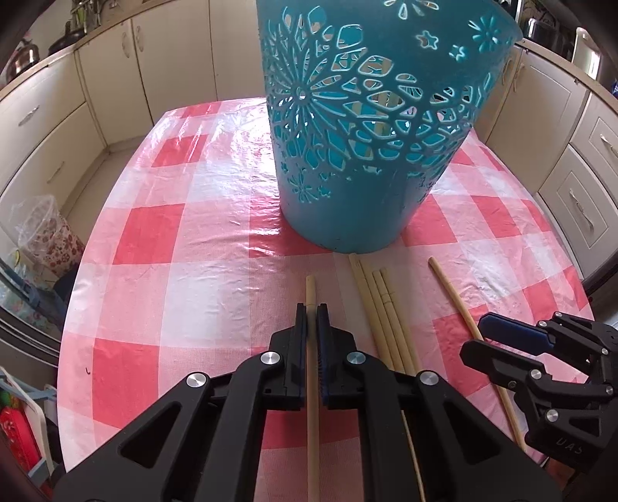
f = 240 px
Q1. Report the point-to-point distance between the teal cut-out plastic basket near column 363, row 128 and the table near column 185, row 239. A rough figure will do.
A1. Around 14 centimeters

Q2. Work out how far the table near column 185, row 239 is from the camera's viewpoint. A rough figure will do.
A2. Around 16 centimeters

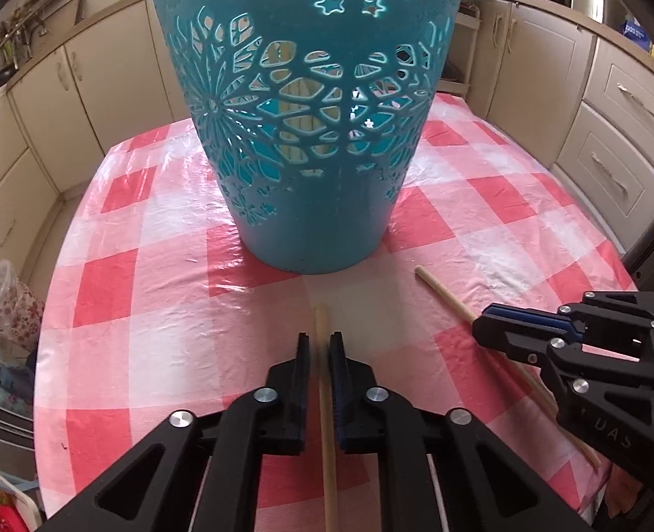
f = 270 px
Q3. Report the point-to-point distance between the teal cut-out basket near column 317, row 206 and pixel column 239, row 348. A rough figure will do.
A3. Around 8 centimeters

Q4. Work out how far the teal cut-out basket near column 317, row 206 is from the camera's viewpoint. A rough figure will do.
A4. Around 11 centimeters

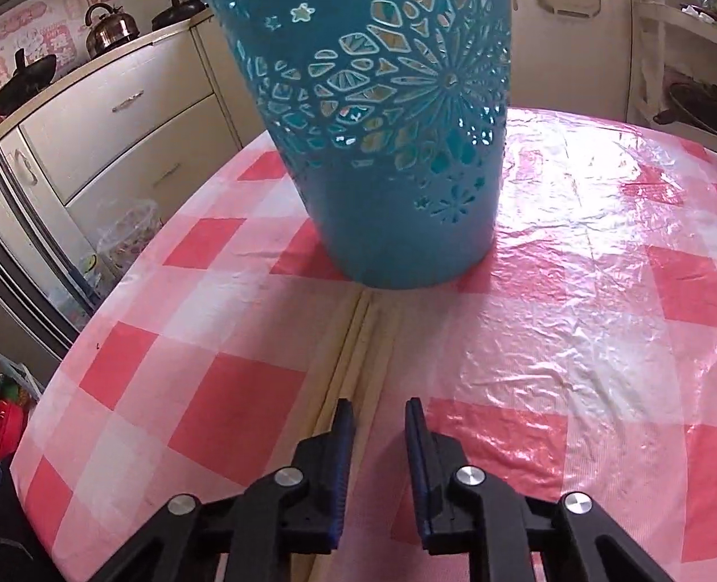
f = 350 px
Q5. Report the point-to-point distance between pixel column 263, row 397 and the teal cut-out bucket near column 397, row 132. A rough figure will do.
A5. Around 12 centimeters

Q6. Work out how far the teal cut-out bucket near column 397, row 132 is from the camera's viewpoint. A rough figure will do.
A6. Around 11 centimeters

